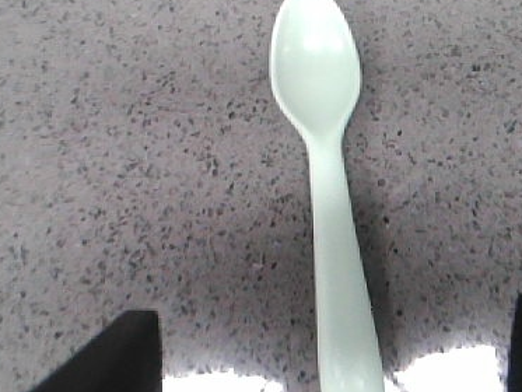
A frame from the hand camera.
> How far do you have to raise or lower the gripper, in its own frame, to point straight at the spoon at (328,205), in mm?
Down 27 mm.
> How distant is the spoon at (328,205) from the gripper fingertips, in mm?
~123 mm.
